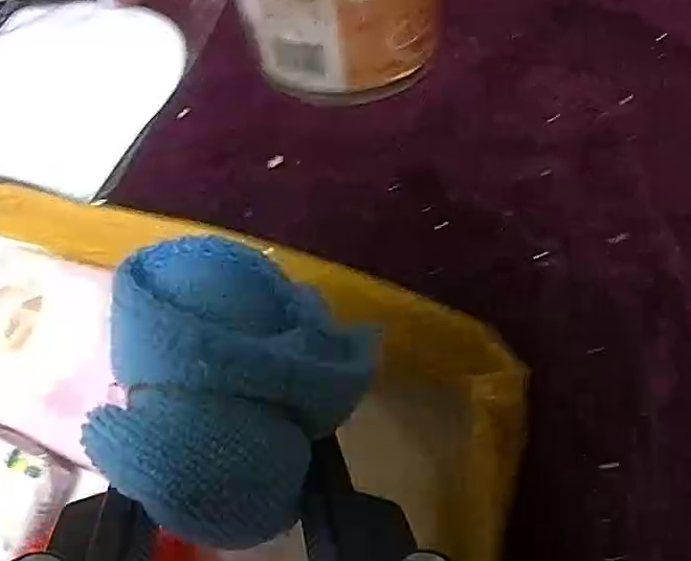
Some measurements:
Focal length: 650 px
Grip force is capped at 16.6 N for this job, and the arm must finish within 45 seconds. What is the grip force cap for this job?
16.6 N
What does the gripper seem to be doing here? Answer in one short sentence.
It seems to be moving a folded blue cloth into or out of a yellow-sided container.
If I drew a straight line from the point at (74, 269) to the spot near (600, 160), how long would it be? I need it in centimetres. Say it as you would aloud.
Eighteen centimetres.
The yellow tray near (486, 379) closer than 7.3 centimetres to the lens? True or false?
False.
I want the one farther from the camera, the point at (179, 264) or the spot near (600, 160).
The spot near (600, 160).
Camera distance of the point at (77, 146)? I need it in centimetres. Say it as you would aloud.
Twenty-four centimetres.
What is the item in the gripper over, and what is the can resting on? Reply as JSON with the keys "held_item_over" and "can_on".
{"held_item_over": "yellow-sided container", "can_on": "dark purple surface"}
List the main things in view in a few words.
Blue cloth, yellow-sided container, can, packets, white object, purple surface, gripper
